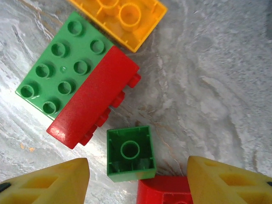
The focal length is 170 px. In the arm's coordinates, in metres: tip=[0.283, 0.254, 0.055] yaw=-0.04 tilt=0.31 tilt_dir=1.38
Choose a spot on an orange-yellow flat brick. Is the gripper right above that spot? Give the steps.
Orange-yellow flat brick: pixel (123, 17)
Where the gripper would land: (136, 148)
Gap right in the image ≈ -0.006 m
Gap up in the image ≈ 0.085 m
Image right, in the arm's axes = (cos(yaw), sin(yaw)) = (cos(-0.04), sin(-0.04)) = (0.999, -0.040)
Image up, in the arm's axes = (-sin(yaw), cos(yaw)) = (0.040, 0.999)
Move = gap right × image right + gap up × image up = -0.006 × (0.999, -0.040) + 0.085 × (0.040, 0.999) = (-0.003, 0.085) m
New position = tip + move = (0.283, 0.254) + (-0.003, 0.085) = (0.280, 0.339) m
Distance to move = √((-0.003)² + 0.085²) = 0.085 m
Lined up (within 0.02 m)? 0.085 ≥ 0.02, so no
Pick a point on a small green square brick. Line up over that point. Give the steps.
Small green square brick: pixel (130, 154)
Where the gripper would land: (136, 148)
Gap right in the image ≈ -0.005 m
Gap up in the image ≈ -0.004 m
Image right, in the arm's axes = (cos(yaw), sin(yaw)) = (cos(-0.04), sin(-0.04)) = (0.999, -0.040)
Image up, in the arm's axes = (-sin(yaw), cos(yaw)) = (0.040, 0.999)
Move = gap right × image right + gap up × image up = -0.005 × (0.999, -0.040) + (-0.004) × (0.040, 0.999) = (-0.005, -0.004) m
New position = tip + move = (0.283, 0.254) + (-0.005, -0.004) = (0.278, 0.250) m
Distance to move = √((-0.005)² + (-0.004)²) = 0.006 m
Lined up to begin with (within 0.02 m)? 0.006 < 0.02, so yes
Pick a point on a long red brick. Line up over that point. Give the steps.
Long red brick: pixel (91, 102)
Where the gripper would land: (136, 148)
Gap right in the image ≈ -0.026 m
Gap up in the image ≈ 0.035 m
Image right, in the arm's axes = (cos(yaw), sin(yaw)) = (cos(-0.04), sin(-0.04)) = (0.999, -0.040)
Image up, in the arm's axes = (-sin(yaw), cos(yaw)) = (0.040, 0.999)
Move = gap right × image right + gap up × image up = -0.026 × (0.999, -0.040) + 0.035 × (0.040, 0.999) = (-0.025, 0.036) m
New position = tip + move = (0.283, 0.254) + (-0.025, 0.036) = (0.258, 0.290) m
Distance to move = √((-0.025)² + 0.036²) = 0.044 m
Lined up to begin with (within 0.02 m)? 0.044 ≥ 0.02, so no
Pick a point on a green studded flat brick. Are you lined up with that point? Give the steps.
Green studded flat brick: pixel (50, 81)
Where the gripper would land: (136, 148)
Gap right in the image ≈ -0.053 m
Gap up in the image ≈ 0.048 m
Image right, in the arm's axes = (cos(yaw), sin(yaw)) = (cos(-0.04), sin(-0.04)) = (0.999, -0.040)
Image up, in the arm's axes = (-sin(yaw), cos(yaw)) = (0.040, 0.999)
Move = gap right × image right + gap up × image up = -0.053 × (0.999, -0.040) + 0.048 × (0.040, 0.999) = (-0.051, 0.050) m
New position = tip + move = (0.283, 0.254) + (-0.051, 0.050) = (0.232, 0.304) m
Distance to move = √((-0.051)² + 0.050²) = 0.071 m
Lined up (within 0.02 m)? 0.071 ≥ 0.02, so no
